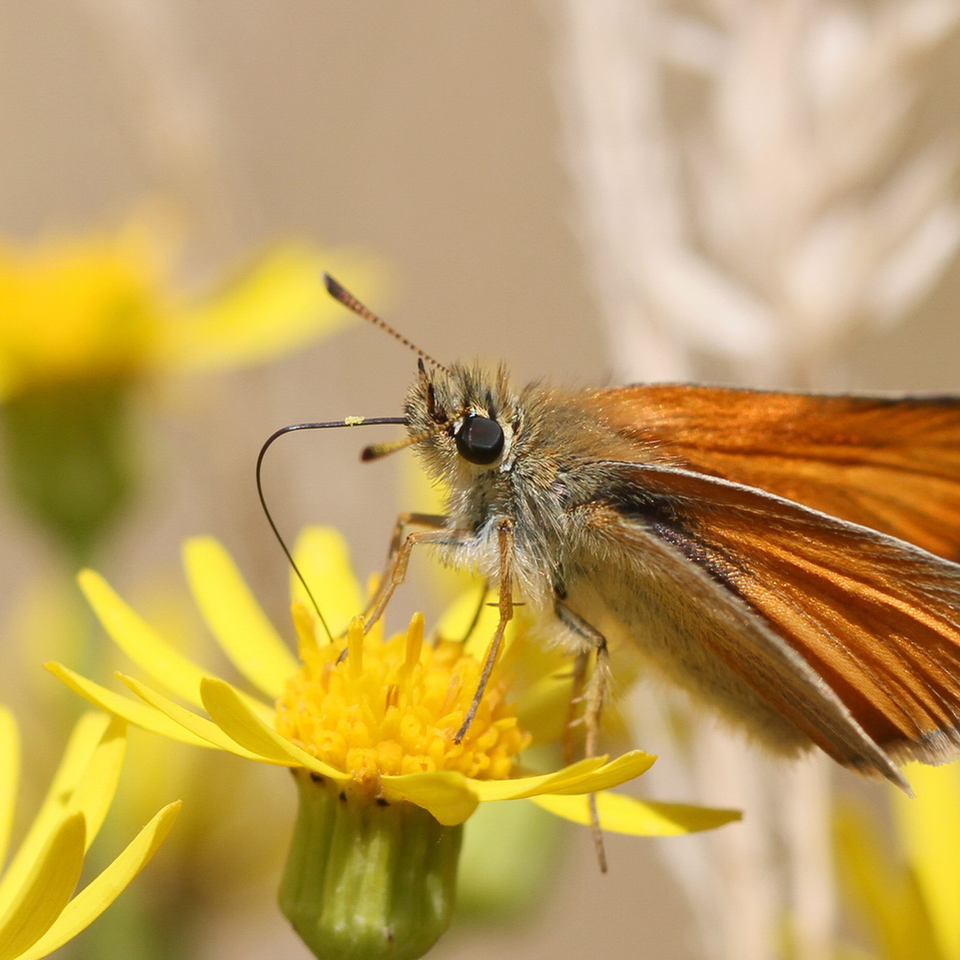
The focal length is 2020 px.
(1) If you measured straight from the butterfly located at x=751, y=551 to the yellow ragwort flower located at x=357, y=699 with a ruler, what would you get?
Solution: 12 millimetres
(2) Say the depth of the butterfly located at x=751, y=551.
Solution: 54 millimetres
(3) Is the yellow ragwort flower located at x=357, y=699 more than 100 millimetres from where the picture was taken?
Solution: no
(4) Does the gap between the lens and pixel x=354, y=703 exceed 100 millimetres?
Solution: no
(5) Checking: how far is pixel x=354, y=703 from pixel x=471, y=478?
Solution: 9 millimetres
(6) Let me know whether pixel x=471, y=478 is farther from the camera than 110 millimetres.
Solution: no
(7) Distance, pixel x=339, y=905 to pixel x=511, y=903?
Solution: 17 millimetres
